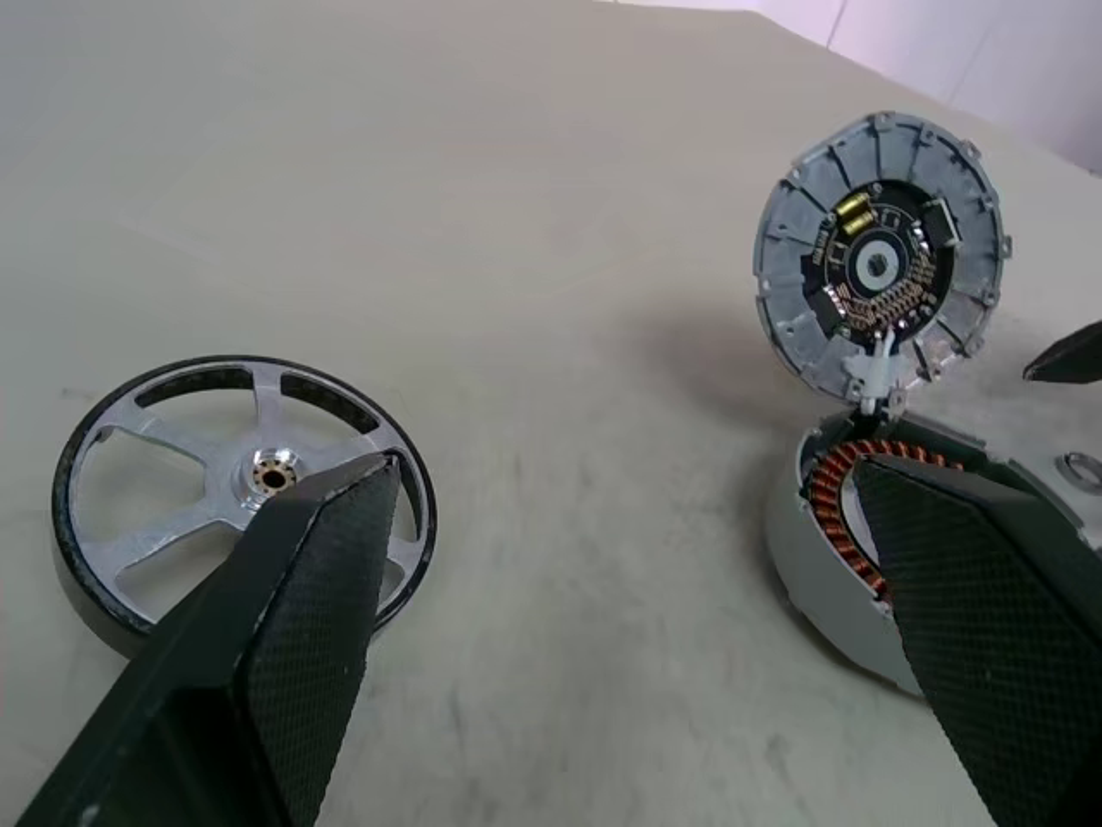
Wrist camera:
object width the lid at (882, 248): 3 inches
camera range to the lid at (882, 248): 8 inches
